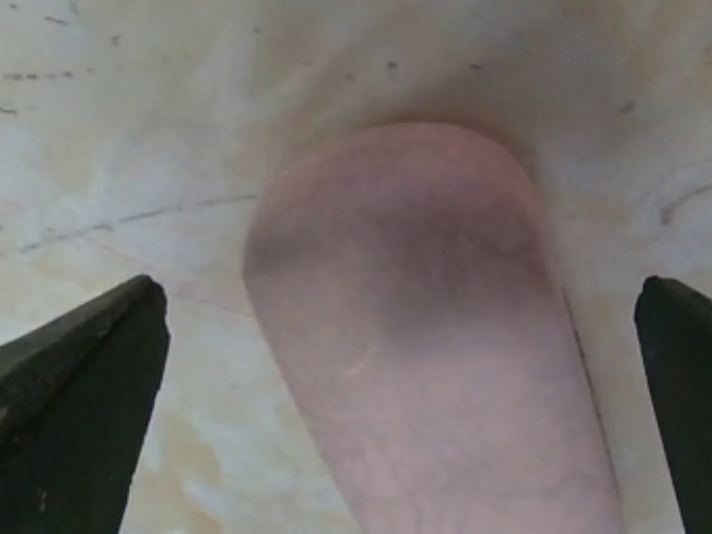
The depth of the spot at pixel (97, 122) is 6.7 in.
Of the spot at pixel (378, 293) and the spot at pixel (568, 220), the one in front from the camera's view is the spot at pixel (378, 293).
The spot at pixel (26, 280) appears at a camera distance of 7.7 in.
The spot at pixel (443, 341) and the spot at pixel (677, 245) differ in depth, and the closer of them is the spot at pixel (443, 341).
The image puts the spot at pixel (86, 117) at a depth of 6.7 in.
The 3D distance between the spot at pixel (568, 220) and the spot at pixel (443, 341) comes to 1.9 in.
